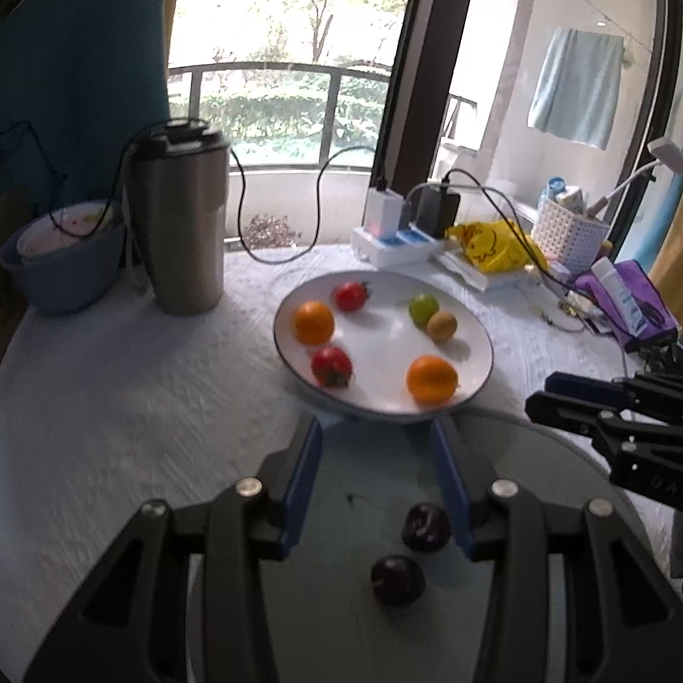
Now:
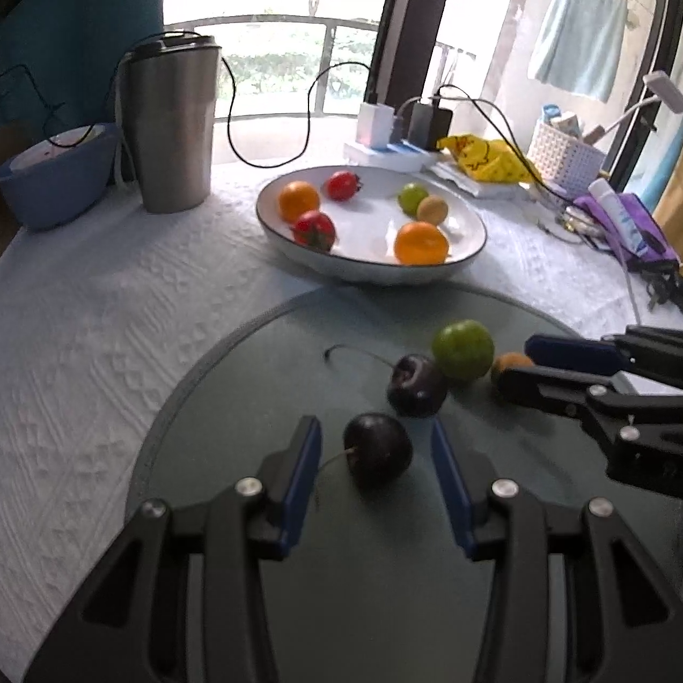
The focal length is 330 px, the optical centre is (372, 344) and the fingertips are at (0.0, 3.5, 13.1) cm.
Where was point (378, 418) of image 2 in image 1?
[398, 559]
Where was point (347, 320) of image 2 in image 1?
[365, 461]
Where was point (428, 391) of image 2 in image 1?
[437, 533]
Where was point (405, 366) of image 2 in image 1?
[417, 514]
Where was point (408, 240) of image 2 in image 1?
[420, 376]
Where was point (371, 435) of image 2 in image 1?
[393, 572]
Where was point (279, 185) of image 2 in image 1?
[294, 304]
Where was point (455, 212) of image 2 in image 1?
[463, 324]
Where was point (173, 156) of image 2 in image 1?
[185, 260]
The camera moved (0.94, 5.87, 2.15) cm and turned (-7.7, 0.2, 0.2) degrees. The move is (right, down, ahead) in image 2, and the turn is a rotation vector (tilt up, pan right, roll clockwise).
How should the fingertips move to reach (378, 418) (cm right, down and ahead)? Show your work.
In image 1: (398, 559)
Lens distortion: too large to triangulate
Depth by eye ≈ 12.6 cm
Right of the camera = (x − centre x) × depth ÷ focal length = (378 − 372) × 12.6 ÷ 330 = 0.2 cm
Down from the camera = (y − centre y) × depth ÷ focal length = (418 − 344) × 12.6 ÷ 330 = 2.8 cm
From the fingertips = (right, down, depth) − fingertips = (0.2, 2.8, 12.6) − (0.0, 3.5, 13.1) = (0.2, -0.7, -0.5) cm
Is that point where the fingertips would close? yes
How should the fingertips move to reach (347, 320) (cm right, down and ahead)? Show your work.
In image 1: (365, 461)
Lens distortion: small
With the camera's turn undone = (365, 461) rotated by (7.7, -0.2, -0.2) degrees = (364, 413)
Parallax in y = 413 − 320 = 93 px
Pixels from centre = 413 − 344 = 69 px
Depth = (focal length × move down − pixels from centre × move ahead) ÷ parallax = (330 × 5.87 − 69 × 2.15) ÷ 93 = (1937.1 − 148.35) ÷ 93 = 1788.75 ÷ 93 = 19.2 cm
Right of the camera = (x − centre x) × depth ÷ focal length = (347 − 372) × 19.2 ÷ 330 = -1.5 cm
Down from the camera = (y − centre y) × depth ÷ focal length = (320 − 344) × 19.2 ÷ 330 = -1.4 cm
From the fingertips = (right, down, depth) − fingertips = (-1.5, -1.4, 19.2) − (0.0, 3.5, 13.1) = (-1.5, -4.9, 6.1) cm
Is that point where the fingertips would close? no
